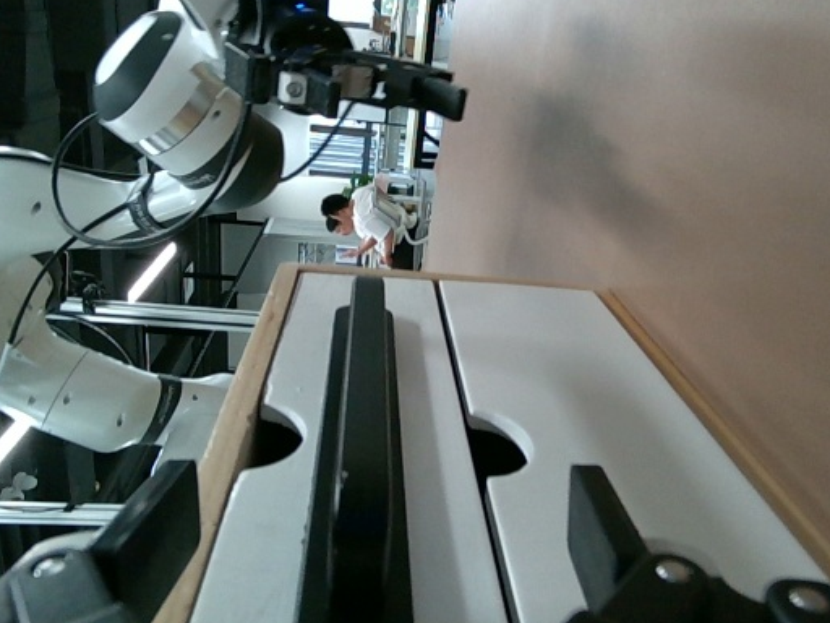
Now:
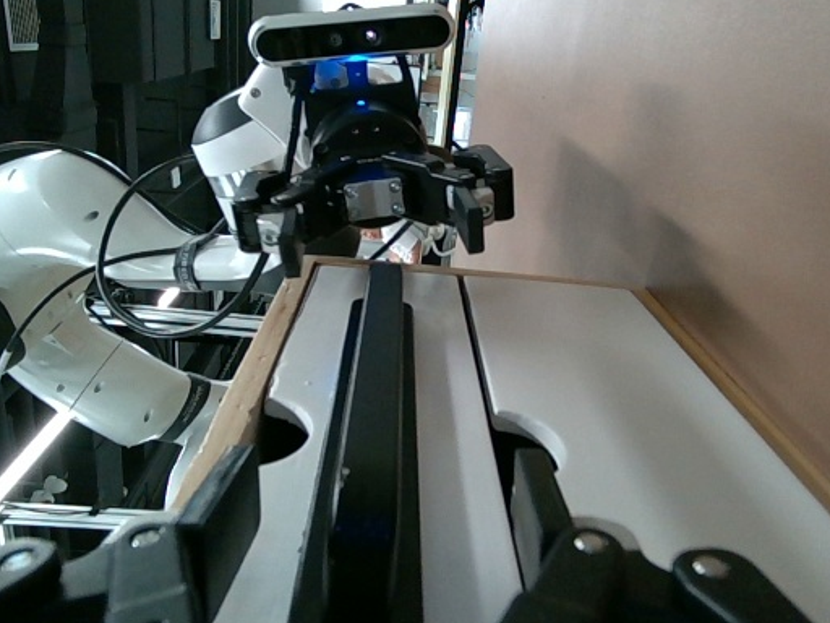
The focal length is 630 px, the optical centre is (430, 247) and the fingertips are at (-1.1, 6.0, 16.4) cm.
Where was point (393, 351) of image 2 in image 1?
[378, 357]
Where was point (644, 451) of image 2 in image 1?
[602, 446]
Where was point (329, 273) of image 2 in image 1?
[313, 280]
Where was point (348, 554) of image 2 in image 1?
[347, 544]
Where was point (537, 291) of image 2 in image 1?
[507, 293]
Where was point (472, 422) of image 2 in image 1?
[449, 421]
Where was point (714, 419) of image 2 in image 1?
[665, 413]
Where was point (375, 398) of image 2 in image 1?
[365, 402]
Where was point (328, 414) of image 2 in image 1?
[320, 418]
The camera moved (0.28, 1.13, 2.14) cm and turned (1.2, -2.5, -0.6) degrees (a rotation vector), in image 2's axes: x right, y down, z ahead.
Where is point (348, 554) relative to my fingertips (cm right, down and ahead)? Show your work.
Match in image 1: (347, 544)
Lens distortion: small
With the camera's turn undone = (347, 544) rotated by (-1.2, 2.5, 0.6) degrees = (371, 558)
Parallax in x = 371 − 348 = 23 px
Pixels from centre = 371 − 430 = -59 px
Depth = (focal length × move right − pixels from centre × move ahead) / parallax = (630 × 0.28 − (-59) × 2.14) / 23 = (176.4 − (-126.26)) / 23 = 302.66 / 23 = 13.2 cm
Right of the camera = (x − centre x) × depth / focal length = (348 − 430) × 13.2 / 630 = -1.7 cm
Down from the camera = (y − centre y) × depth / focal length = (554 − 247) × 13.2 / 630 = 6.4 cm
Offset = (right, down, depth) − fingertips = (-1.7, 6.4, 13.2) − (-1.1, 6.0, 16.4) = (-0.6, 0.4, -3.2) cm
Is that point where the fingertips would close? maybe
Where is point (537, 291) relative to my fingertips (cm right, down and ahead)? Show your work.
Match in image 1: (507, 293)
Lens distortion: small
With the camera's turn undone = (507, 293) rotated by (-1.2, 2.5, 0.6) degrees = (535, 308)
Parallax in y = 308 − 291 = 17 px
Pixels from centre = 308 − 247 = 61 px
Depth = (focal length × move down − pixels from centre × move ahead) / parallax = (630 × 1.13 − 61 × 2.14) / 17 = (711.9 − 130.54) / 17 = 581.36 / 17 = 34.2 cm
Right of the camera = (x − centre x) × depth / focal length = (537 − 430) × 34.2 / 630 = 5.8 cm
Down from the camera = (y − centre y) × depth / focal length = (291 − 247) × 34.2 / 630 = 2.4 cm
Offset = (right, down, depth) − fingertips = (5.8, 2.4, 34.2) − (-1.1, 6.0, 16.4) = (6.9, -3.6, 17.8) cm
Is that point where the fingertips would close? no
